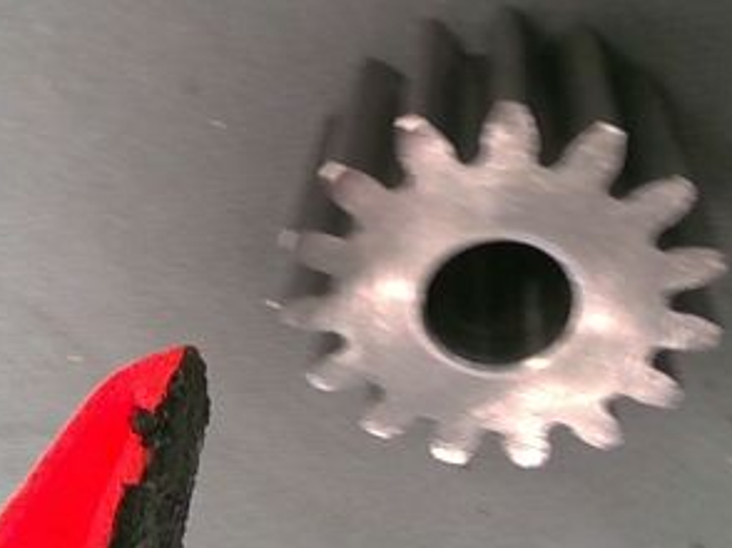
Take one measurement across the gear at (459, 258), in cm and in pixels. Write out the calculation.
Real size: about 3.7 cm
Edge pixels: (294, 325), (671, 174)
Size in the image = sqrt((671 - 294)^2 + (325 - 174)^2) = 406 px
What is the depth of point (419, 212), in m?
0.085
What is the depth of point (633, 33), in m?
0.101
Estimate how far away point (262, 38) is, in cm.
10.3
